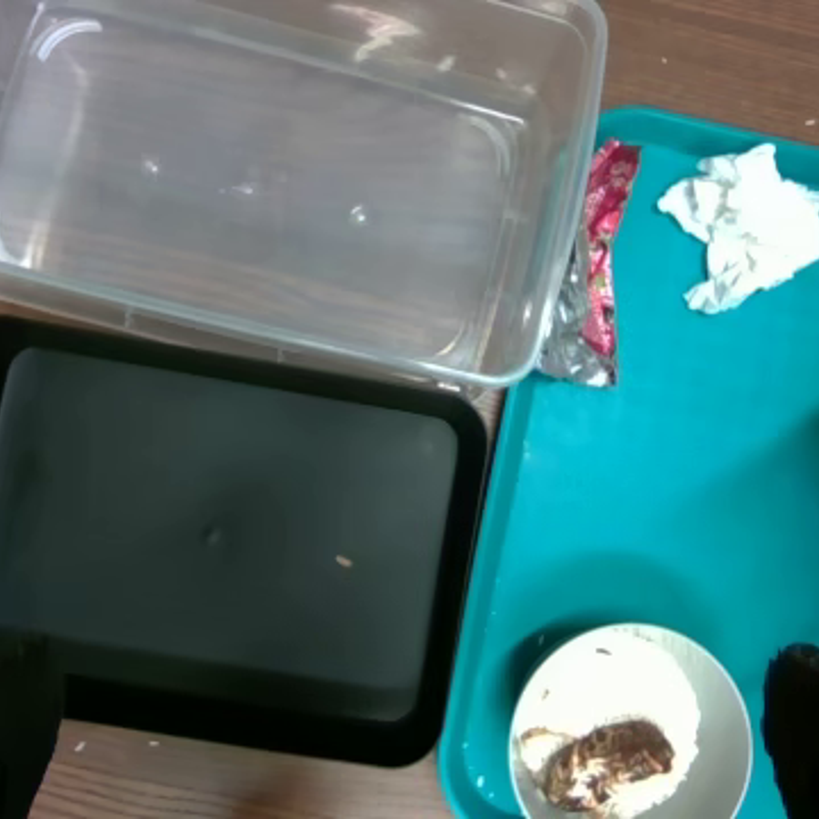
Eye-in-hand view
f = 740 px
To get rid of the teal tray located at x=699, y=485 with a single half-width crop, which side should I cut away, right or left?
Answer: right
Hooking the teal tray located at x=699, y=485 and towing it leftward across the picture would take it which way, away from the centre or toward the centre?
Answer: toward the centre
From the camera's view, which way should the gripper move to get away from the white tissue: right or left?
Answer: left
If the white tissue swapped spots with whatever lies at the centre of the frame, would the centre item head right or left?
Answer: right
